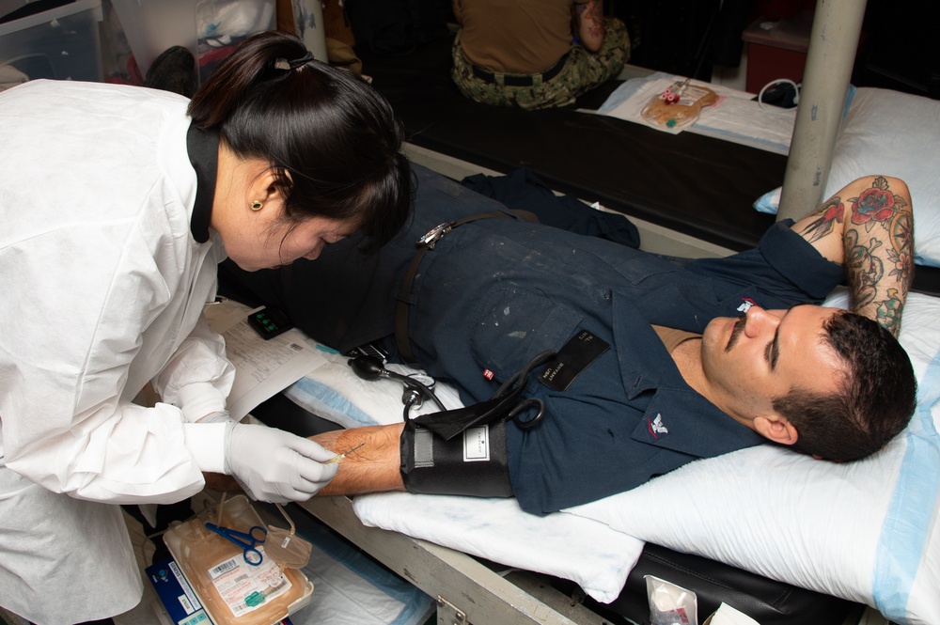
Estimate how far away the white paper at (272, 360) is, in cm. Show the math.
Opposite edges: (214, 302), (276, 393)
Physical size ≈ 25.9 cm
Size in the image = √((276 - 214)² + (393 - 302)²) = 110 px
Focal length ≈ 710 px
Depth = focal length × physical size / size in the image = 710 × 25.9 / 110 = 167.2 cm
